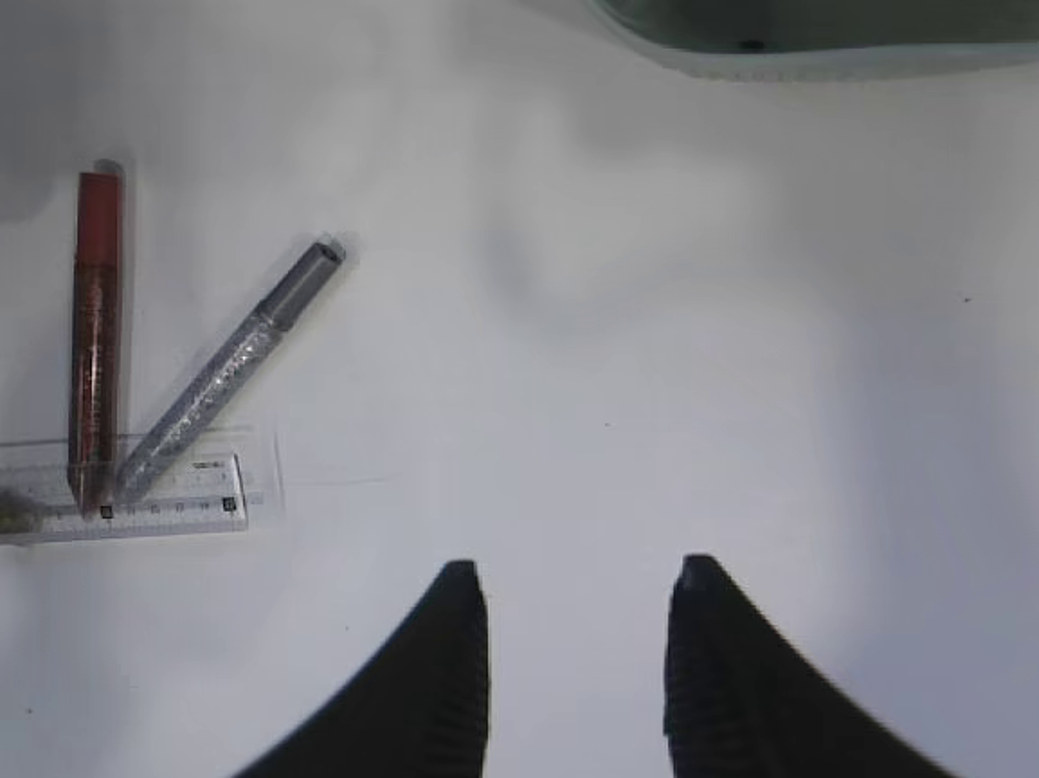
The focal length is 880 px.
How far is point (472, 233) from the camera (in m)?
0.308
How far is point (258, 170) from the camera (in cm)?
31.7
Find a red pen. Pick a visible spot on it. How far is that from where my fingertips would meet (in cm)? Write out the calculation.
Where the fingertips would meet: pixel (571, 583), depth ≈ 12.1 cm
Red pen: pixel (96, 325), depth ≈ 32.7 cm
Forward = object depth − fingertip depth = 32.7 − 12.1 = 20.6 cm
Right of the fingertips ≈ -17.6 cm
Down from the fingertips ≈ -5.2 cm
Total distance = √(forward² + right² + down²) = √(20.6² + (-17.6)² + (-5.2)²) = 27.6 cm
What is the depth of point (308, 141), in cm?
31.2
